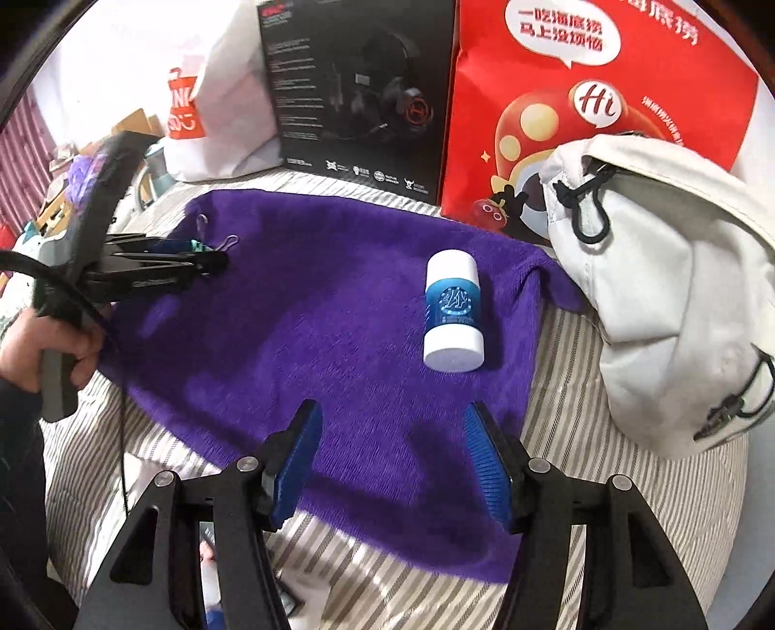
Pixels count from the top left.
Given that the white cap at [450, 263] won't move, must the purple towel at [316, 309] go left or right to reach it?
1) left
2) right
2) right
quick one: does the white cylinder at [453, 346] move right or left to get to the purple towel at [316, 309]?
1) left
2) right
1) left
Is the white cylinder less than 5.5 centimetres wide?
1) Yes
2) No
1) Yes
